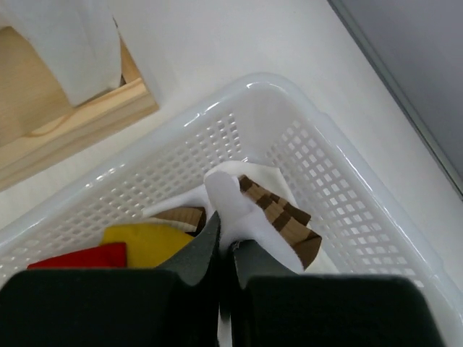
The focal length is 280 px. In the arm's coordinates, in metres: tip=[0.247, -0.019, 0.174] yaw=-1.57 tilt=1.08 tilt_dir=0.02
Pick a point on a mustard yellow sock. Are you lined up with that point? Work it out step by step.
Mustard yellow sock: at (152, 243)
Spot straight below the gripper: (224, 214)
Offset right in the image ≈ -0.071 m
Offset up in the image ≈ -0.019 m
Image right, in the arm's axes = (cos(yaw), sin(yaw)) = (cos(-1.57), sin(-1.57)) = (0.001, -1.000)
Image up, in the arm's axes = (-sin(yaw), cos(yaw)) = (1.000, 0.001)
Move = offset right × image right + offset up × image up = -0.071 × (0.001, -1.000) + (-0.019) × (1.000, 0.001) = (-0.019, 0.071) m
Target = tip + move = (0.247, -0.019) + (-0.019, 0.071) = (0.228, 0.052) m
Length of the move = √((-0.019)² + 0.071²) = 0.073 m
Lined up (within 0.02 m)? 0.073 ≥ 0.02, so no
